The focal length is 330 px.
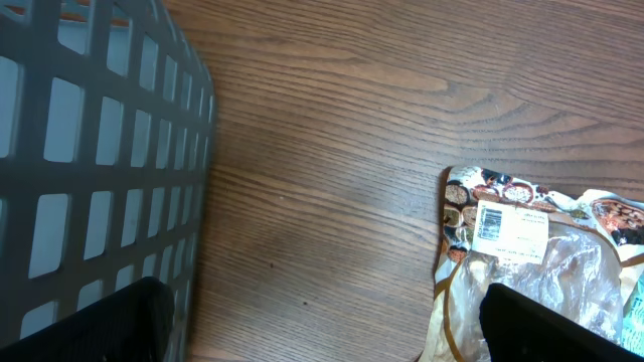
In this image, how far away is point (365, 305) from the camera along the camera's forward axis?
289 mm

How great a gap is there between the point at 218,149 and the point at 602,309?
0.33 meters

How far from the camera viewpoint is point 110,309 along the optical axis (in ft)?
0.24

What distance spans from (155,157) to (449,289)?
9.42 inches

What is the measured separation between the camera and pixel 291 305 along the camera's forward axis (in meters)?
0.29

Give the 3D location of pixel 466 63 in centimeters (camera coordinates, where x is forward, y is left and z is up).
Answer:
(28.6, -12.6, 10.5)

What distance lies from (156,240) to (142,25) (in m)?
0.11

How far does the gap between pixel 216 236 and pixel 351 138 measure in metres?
0.15

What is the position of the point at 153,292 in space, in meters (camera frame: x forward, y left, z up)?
(0.091, 0.048, -0.031)

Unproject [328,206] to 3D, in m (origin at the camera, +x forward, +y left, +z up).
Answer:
(0.292, -0.004, -0.022)

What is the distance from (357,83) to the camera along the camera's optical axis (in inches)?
11.47

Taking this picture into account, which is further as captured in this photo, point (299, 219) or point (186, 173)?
point (299, 219)

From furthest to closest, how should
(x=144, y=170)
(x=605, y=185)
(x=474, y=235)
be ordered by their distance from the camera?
(x=605, y=185) → (x=474, y=235) → (x=144, y=170)

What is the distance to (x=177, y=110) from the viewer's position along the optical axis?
205 mm

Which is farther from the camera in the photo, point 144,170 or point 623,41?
point 623,41

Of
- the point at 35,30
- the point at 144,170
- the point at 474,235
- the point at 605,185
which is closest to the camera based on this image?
the point at 35,30

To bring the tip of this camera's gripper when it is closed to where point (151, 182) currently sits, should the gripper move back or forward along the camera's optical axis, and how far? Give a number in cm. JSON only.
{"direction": "forward", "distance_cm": 8.2}

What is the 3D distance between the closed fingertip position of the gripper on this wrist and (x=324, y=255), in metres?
0.20

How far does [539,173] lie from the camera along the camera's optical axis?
0.925 ft

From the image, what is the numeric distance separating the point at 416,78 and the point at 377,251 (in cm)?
15.7

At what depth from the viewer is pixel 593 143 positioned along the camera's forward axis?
28.0cm

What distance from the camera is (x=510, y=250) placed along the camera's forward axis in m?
0.25

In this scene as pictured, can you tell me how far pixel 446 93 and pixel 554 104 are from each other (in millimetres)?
94

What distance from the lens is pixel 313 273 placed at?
0.29 meters

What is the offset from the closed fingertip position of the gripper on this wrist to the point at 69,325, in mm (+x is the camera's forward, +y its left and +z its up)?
(-31, 49, 5)

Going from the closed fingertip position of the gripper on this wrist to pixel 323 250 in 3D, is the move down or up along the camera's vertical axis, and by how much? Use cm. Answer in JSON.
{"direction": "down", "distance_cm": 2.7}

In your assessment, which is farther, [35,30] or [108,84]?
[108,84]
